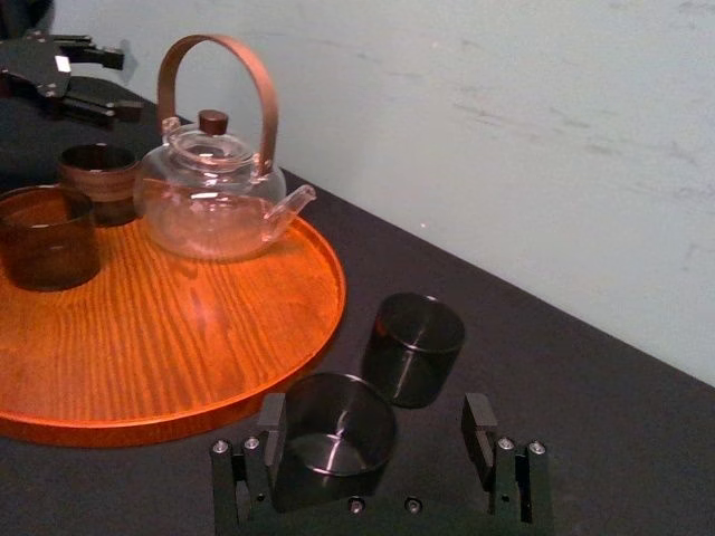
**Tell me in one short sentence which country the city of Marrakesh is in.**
Marrakesh is in Morocco.

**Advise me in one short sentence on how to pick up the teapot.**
Lift it gently by its tall arched handle and keep it level, since the clear body looks fragile.

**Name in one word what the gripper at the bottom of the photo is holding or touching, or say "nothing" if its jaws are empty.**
Unclear

**If I'm looking through this camera, how far away is the tray at (168, 334)?**
0.328 m.

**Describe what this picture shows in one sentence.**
A robot gripper is over a dark surface near two dark see-through cups, beside a round orange wood-grain tray holding a clear teapot and two more cups, with a pale wall behind and another gripper at the upper left.

